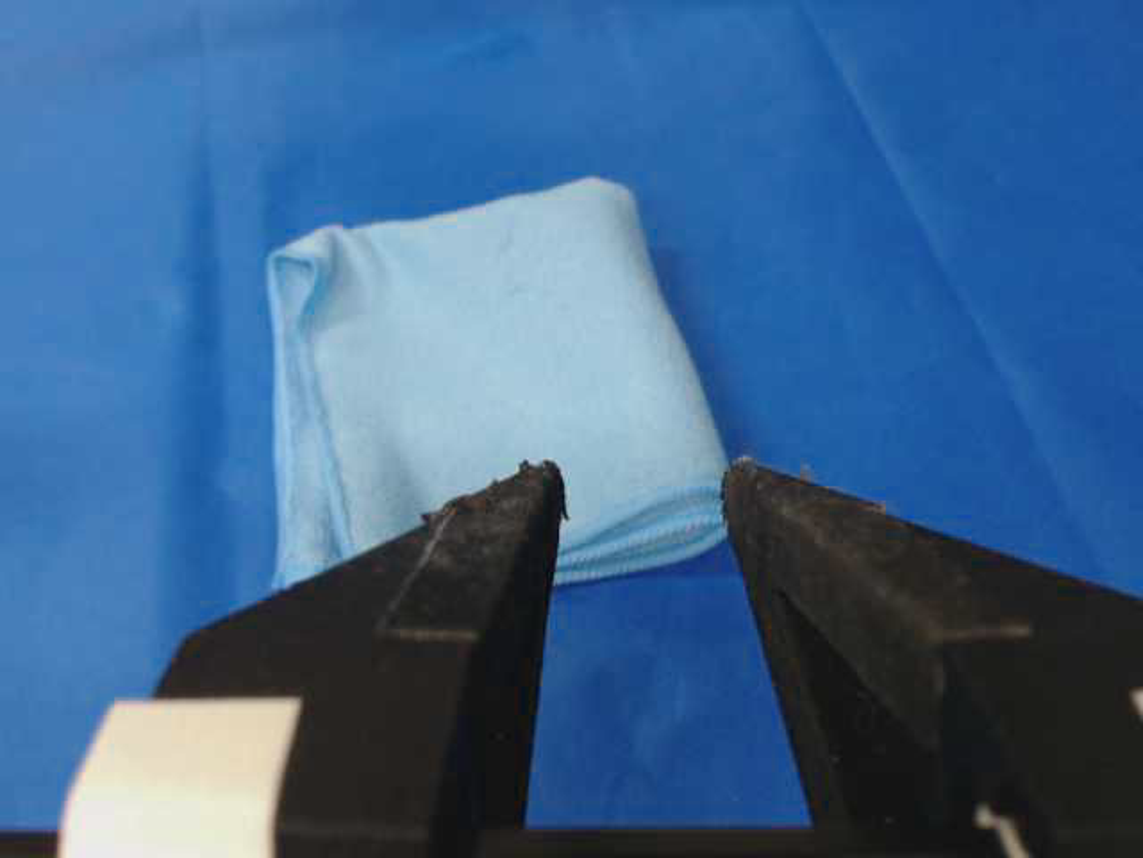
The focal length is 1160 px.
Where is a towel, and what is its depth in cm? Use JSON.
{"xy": [477, 367], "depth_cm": 38.9}
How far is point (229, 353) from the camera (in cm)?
41.4
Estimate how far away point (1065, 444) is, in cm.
38.4
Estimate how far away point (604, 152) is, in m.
0.478
